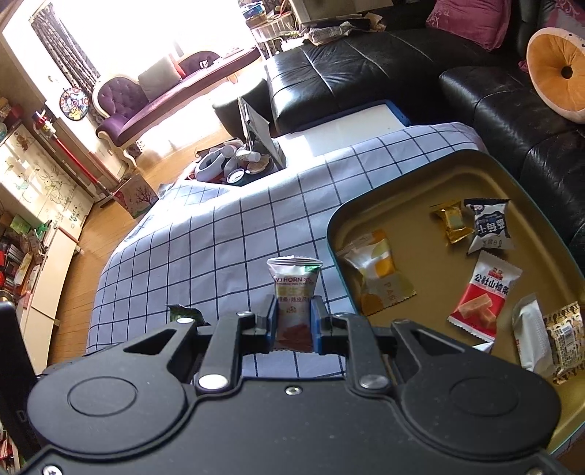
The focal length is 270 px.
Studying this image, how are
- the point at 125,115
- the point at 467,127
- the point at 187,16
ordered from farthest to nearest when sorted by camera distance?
the point at 125,115
the point at 187,16
the point at 467,127

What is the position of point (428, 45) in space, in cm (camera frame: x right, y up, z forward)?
(65.6, 95.1, 97.3)

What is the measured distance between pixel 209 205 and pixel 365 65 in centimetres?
105.1

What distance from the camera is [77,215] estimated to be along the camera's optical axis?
80.13 inches

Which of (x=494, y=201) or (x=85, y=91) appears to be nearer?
(x=494, y=201)

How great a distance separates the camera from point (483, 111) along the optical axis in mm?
693

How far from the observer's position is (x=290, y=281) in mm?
143

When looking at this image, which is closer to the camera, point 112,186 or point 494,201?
point 494,201

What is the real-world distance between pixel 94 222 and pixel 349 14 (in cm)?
276.4

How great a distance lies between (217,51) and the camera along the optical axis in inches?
85.04

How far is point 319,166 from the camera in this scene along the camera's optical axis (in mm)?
351

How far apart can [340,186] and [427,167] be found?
10.8cm

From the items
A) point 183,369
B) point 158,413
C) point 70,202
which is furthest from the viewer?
point 70,202

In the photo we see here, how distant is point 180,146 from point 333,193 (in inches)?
93.06

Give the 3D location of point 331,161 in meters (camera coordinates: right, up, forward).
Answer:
(0.048, 0.102, 0.351)

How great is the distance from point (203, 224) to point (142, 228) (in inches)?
10.11

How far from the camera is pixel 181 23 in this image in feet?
6.009

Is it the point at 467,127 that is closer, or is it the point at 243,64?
the point at 467,127

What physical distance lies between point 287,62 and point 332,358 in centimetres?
171.2

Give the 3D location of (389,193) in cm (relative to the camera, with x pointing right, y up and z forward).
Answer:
(10.0, 4.8, 27.5)

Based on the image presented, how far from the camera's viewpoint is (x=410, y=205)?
0.279m

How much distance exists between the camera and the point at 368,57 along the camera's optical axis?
3.470ft

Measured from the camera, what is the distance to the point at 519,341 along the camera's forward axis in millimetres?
166
